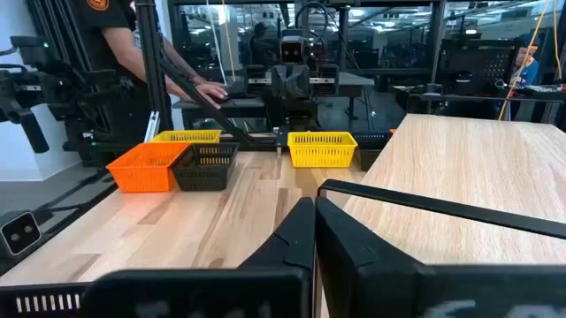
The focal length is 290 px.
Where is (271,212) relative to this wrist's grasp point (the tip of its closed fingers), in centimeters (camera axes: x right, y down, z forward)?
(-3.7, 6.9, 36.3)

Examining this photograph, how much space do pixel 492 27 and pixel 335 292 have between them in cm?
386.6

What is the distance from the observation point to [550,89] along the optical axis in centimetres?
239.1

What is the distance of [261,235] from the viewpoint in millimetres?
414

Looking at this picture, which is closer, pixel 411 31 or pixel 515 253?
pixel 515 253

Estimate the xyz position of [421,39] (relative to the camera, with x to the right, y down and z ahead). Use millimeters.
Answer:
(1593, -1440, 3398)

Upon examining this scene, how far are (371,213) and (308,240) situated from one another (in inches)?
5.24

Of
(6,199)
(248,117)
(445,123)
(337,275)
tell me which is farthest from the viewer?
(6,199)

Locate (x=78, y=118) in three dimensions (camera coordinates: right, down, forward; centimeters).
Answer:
(-56.8, -11.0, 76.4)

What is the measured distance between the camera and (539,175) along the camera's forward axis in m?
0.250

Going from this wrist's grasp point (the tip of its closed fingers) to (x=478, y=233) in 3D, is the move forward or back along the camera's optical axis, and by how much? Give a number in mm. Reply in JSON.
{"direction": "forward", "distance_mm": 62}

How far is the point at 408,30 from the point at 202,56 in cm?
263.1

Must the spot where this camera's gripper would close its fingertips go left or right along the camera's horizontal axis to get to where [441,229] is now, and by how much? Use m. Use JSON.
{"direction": "right", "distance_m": 0.085}

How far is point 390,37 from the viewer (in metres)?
3.410

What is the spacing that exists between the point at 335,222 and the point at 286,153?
26.42 inches

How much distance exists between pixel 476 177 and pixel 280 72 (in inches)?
16.11

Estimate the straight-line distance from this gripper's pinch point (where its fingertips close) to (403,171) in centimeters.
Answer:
17.5

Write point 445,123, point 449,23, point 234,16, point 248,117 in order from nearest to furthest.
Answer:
point 445,123, point 248,117, point 449,23, point 234,16

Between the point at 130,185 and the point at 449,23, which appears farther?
the point at 449,23

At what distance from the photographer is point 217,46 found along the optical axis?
382.1cm

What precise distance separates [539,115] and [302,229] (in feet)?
14.050

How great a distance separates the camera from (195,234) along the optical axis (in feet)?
1.359

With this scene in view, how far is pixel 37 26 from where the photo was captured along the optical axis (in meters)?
2.435

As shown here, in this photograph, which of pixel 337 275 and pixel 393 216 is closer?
pixel 337 275

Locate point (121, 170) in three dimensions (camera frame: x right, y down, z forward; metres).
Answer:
(-0.295, 0.020, 0.502)

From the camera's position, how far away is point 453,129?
39.7 cm

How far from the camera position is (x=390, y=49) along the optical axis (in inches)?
135.57
